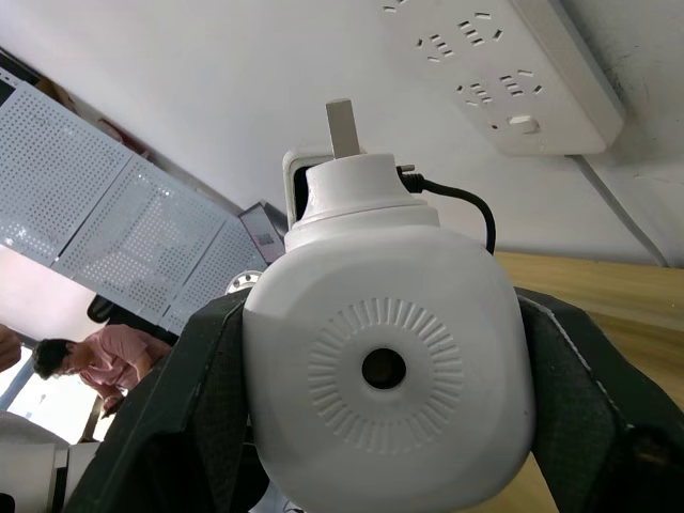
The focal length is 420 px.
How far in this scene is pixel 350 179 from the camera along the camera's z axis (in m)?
0.094

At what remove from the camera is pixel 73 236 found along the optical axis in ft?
4.145

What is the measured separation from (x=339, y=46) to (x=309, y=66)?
0.068 metres

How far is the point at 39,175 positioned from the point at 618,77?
1444 mm

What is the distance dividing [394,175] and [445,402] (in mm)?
51

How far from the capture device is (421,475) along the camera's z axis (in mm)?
78

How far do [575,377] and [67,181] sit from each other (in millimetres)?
1475

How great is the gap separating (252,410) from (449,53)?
23.5cm

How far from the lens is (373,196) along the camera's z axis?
0.093m

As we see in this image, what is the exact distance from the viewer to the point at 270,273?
83 millimetres

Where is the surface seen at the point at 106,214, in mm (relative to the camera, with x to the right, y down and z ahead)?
(-729, -119, 1287)

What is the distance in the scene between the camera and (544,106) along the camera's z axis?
0.776 feet

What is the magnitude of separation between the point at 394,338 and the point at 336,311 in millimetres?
12

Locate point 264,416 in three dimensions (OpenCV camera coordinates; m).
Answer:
(-0.015, 0.032, 0.081)

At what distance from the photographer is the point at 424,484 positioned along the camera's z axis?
78 millimetres

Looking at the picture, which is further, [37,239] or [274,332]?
[37,239]

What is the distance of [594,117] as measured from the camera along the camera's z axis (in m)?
0.224

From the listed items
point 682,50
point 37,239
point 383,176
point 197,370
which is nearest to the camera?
point 197,370

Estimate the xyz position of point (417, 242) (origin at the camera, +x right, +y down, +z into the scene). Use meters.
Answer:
(0.015, -0.002, 0.081)

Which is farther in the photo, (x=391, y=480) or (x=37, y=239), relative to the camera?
(x=37, y=239)

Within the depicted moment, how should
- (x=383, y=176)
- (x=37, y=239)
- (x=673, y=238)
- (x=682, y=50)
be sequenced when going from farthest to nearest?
(x=37, y=239), (x=673, y=238), (x=682, y=50), (x=383, y=176)

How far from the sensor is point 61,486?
0.298m

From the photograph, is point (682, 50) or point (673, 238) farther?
point (673, 238)
